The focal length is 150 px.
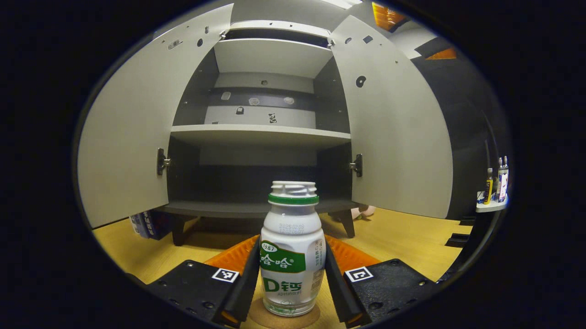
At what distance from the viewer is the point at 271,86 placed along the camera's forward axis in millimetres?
590

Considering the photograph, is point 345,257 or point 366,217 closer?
point 345,257

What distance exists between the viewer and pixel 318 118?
61.1 cm

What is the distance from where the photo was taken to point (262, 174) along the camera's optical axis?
22.46 inches

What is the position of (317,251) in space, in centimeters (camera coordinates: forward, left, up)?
(9.5, -1.9, -7.4)

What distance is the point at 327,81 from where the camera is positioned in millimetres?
501

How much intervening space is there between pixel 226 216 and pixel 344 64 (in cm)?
60.4

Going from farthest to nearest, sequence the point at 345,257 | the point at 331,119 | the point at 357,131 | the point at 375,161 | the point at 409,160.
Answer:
1. the point at 331,119
2. the point at 357,131
3. the point at 375,161
4. the point at 409,160
5. the point at 345,257

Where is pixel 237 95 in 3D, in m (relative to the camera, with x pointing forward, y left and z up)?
(0.551, 0.246, 0.368)

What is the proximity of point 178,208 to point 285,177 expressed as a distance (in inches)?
16.59

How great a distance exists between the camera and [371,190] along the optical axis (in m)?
0.296

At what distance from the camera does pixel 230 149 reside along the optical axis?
1.744ft

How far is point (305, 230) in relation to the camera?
9.3 centimetres

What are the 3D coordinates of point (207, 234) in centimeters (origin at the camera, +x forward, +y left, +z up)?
(35.6, 26.4, -23.9)

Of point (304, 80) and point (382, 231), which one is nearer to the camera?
point (382, 231)

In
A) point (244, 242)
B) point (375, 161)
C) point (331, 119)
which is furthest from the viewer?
point (331, 119)

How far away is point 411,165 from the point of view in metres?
0.197

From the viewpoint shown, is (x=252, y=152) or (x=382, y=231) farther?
(x=252, y=152)

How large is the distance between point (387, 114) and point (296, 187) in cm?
28.0

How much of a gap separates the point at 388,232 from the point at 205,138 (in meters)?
0.661

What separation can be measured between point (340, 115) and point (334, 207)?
326 millimetres

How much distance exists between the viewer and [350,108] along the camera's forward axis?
362 mm

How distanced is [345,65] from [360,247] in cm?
62.7
